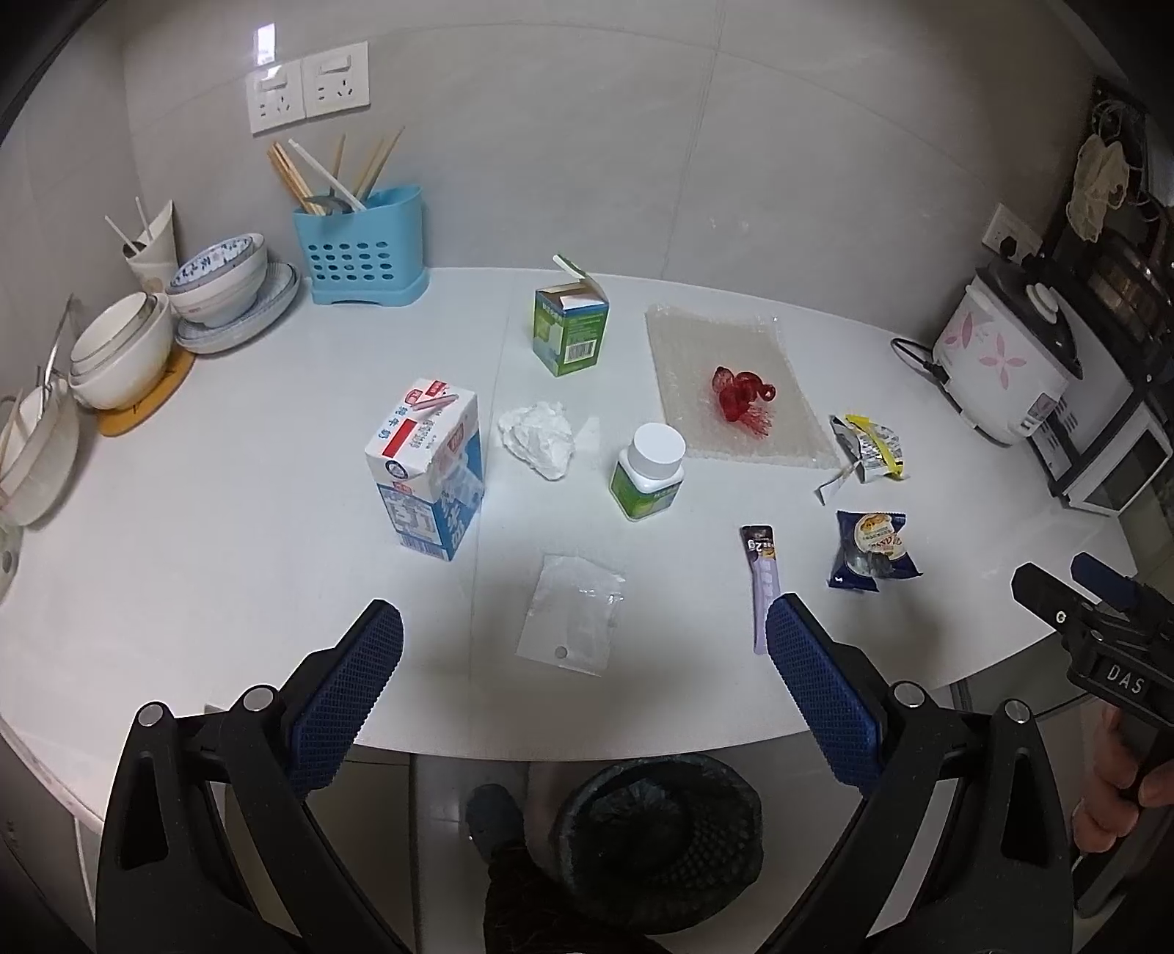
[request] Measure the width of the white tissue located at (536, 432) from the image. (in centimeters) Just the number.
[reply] 5
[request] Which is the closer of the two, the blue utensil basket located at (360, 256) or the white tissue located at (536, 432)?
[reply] white tissue
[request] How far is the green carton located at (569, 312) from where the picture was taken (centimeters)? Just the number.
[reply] 37
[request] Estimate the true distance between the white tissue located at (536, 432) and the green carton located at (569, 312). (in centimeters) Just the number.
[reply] 11
